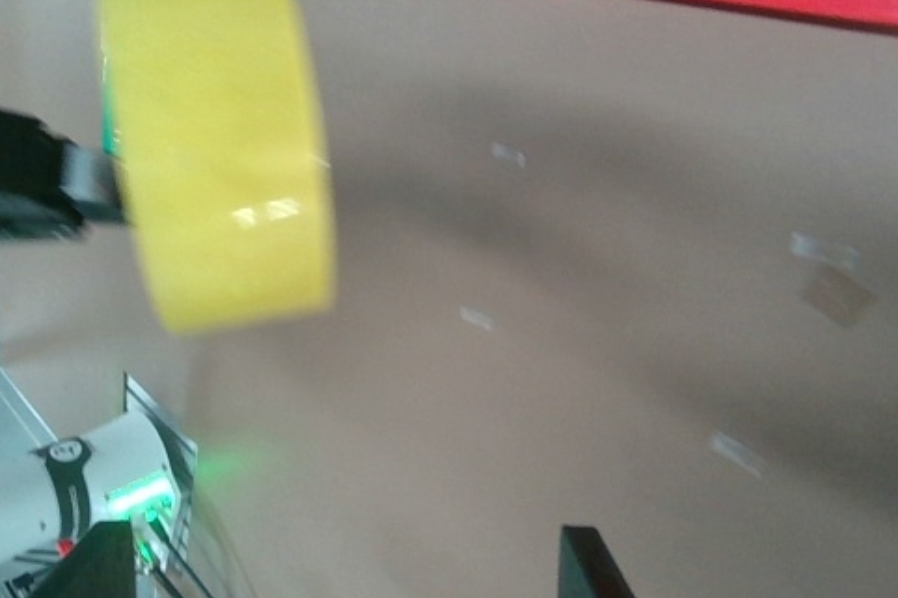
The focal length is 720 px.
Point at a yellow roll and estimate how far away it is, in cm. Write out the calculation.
Location: (213, 90)
Endpoints: (122, 152), (321, 125)
Span in pixels = √((321 - 122)² + (152 - 125)²) = 201 px
Actual span ≈ 6.8 cm
Depth = focal length × actual span / span in pixels = 720 × 6.8 / 201 = 24.4 cm
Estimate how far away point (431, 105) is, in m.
0.552
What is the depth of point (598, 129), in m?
0.459
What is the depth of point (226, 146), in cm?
24.8
